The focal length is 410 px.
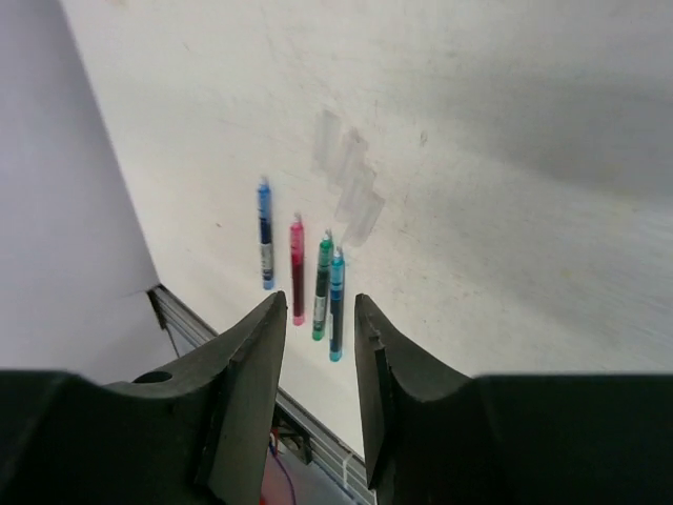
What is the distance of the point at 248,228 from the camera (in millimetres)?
387

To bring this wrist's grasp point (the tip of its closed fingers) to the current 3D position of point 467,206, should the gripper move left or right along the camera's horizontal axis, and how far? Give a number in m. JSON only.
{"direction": "right", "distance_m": 0.073}

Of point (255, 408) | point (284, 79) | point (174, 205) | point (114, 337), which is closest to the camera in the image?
point (255, 408)

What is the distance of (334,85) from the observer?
23.7cm

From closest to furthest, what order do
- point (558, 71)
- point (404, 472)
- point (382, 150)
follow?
1. point (404, 472)
2. point (558, 71)
3. point (382, 150)

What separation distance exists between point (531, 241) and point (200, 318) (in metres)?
0.541

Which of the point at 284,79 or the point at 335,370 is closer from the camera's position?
the point at 284,79

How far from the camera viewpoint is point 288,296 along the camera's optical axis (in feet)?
1.271

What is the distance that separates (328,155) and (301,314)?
16.3 cm

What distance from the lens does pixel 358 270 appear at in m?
0.297

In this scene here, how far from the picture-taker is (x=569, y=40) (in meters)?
0.150

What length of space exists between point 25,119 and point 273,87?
1.459 ft

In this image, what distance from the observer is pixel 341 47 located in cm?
22.3

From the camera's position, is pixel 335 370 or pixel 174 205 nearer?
pixel 335 370

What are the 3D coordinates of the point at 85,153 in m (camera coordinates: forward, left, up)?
(0.591, 0.364, 0.153)

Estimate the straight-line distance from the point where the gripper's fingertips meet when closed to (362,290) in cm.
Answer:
15.8

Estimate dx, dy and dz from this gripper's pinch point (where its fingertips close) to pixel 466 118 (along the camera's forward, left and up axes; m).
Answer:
(0.041, -0.067, 0.082)

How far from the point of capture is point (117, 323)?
2.408ft

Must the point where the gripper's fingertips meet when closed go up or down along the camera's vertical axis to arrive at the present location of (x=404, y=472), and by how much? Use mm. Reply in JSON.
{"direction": "down", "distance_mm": 17}

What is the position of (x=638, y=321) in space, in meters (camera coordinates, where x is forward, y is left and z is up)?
(0.176, -0.130, -0.027)

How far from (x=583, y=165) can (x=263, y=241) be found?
0.254 metres

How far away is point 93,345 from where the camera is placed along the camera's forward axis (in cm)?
71.5

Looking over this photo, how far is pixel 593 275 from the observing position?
0.592ft

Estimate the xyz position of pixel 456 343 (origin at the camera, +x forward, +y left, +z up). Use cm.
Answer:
(25.9, -7.6, -5.3)

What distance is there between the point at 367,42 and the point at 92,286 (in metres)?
0.646

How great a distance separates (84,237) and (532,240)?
0.658 metres

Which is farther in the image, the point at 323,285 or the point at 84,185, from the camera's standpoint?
the point at 84,185
